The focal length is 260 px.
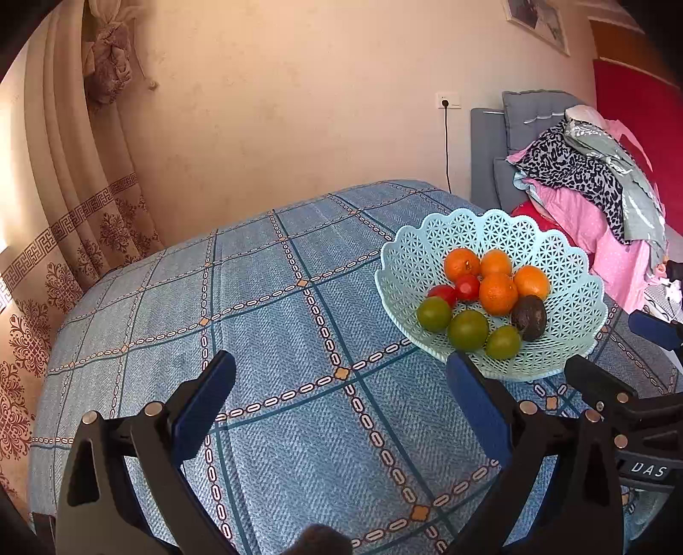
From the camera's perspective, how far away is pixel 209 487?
131 mm

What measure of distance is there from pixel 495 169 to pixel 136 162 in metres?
1.75

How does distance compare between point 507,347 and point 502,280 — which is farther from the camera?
point 502,280

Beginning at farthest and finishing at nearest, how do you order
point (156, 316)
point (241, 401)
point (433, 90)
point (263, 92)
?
point (433, 90), point (263, 92), point (156, 316), point (241, 401)

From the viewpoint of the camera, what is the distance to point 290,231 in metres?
0.42

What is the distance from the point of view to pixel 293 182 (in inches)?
42.90

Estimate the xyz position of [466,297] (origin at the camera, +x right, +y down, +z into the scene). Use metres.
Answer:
(0.119, 0.016, 0.224)

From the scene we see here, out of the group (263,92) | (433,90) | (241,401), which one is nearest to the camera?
(241,401)

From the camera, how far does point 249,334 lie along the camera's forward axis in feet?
0.83

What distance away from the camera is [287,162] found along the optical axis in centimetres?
103.5

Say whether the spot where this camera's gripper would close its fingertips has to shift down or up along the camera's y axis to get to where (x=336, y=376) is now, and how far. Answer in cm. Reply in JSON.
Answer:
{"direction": "down", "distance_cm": 4.4}

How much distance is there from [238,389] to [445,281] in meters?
0.23

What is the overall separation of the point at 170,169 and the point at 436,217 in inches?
42.22

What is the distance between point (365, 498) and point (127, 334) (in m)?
0.34

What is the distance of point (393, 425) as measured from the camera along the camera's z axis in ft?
0.54

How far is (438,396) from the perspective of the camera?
0.571 feet

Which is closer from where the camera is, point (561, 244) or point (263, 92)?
point (561, 244)

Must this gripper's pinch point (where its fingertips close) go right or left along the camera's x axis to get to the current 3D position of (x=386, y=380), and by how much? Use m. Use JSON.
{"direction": "right", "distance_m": 0.038}

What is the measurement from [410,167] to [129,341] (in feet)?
4.39

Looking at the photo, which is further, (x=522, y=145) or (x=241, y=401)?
(x=522, y=145)

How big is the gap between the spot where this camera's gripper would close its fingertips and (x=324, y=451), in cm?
8.9

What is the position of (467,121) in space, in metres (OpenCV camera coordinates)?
(0.730, -0.906, 1.164)

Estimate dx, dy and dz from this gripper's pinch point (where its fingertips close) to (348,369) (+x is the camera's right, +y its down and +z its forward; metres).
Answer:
(0.008, 0.039, 0.078)

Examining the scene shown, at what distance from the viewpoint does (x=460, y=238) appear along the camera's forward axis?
278 mm

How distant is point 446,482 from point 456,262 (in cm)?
19.7

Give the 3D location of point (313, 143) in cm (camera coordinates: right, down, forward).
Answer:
(-10.9, -59.1, 102.5)

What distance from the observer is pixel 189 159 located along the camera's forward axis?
87.5 centimetres
